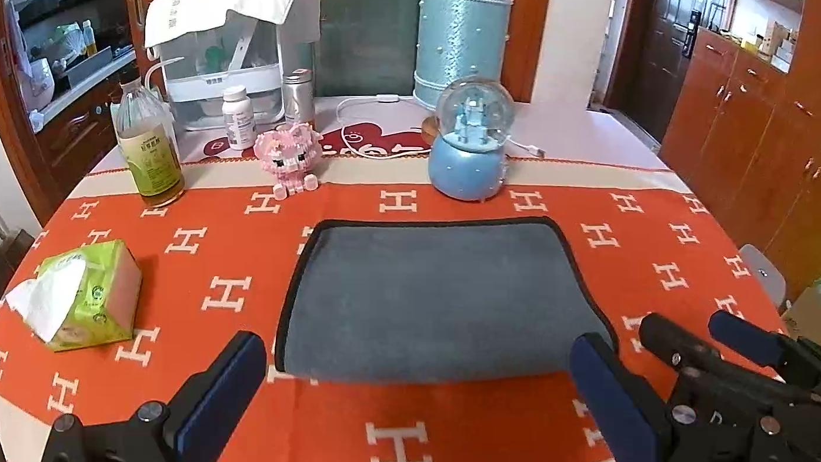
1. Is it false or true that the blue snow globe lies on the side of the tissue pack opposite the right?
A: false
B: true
A
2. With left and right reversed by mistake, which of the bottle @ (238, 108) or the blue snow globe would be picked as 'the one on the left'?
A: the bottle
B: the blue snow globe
B
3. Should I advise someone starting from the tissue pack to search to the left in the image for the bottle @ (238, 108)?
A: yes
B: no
B
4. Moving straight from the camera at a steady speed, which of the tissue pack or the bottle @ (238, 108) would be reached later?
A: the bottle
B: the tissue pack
A
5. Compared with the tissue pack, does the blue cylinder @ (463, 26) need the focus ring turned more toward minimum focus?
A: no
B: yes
A
